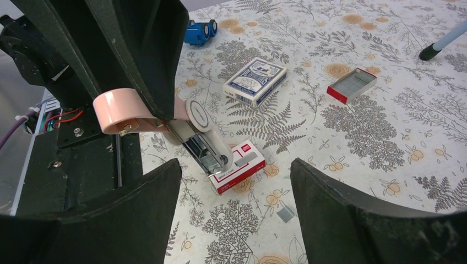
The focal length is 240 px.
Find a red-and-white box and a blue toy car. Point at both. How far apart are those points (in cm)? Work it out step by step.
Red-and-white box: at (248, 159), depth: about 28.7 cm
Blue toy car: at (201, 31), depth: about 45.1 cm
Offset in the image plane: about 23.9 cm
Depth offset = 45.1 - 28.7 = 16.4 cm
Distance = sqrt(offset in the image plane^2 + depth offset^2) = sqrt(23.9^2 + 16.4^2) = 29.0 cm
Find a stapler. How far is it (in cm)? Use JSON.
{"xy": [125, 117], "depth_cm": 10.8}
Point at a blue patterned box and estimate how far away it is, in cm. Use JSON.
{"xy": [255, 82], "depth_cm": 37.0}
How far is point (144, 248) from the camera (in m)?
0.092
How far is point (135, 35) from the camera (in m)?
0.119
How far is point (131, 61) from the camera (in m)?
0.113
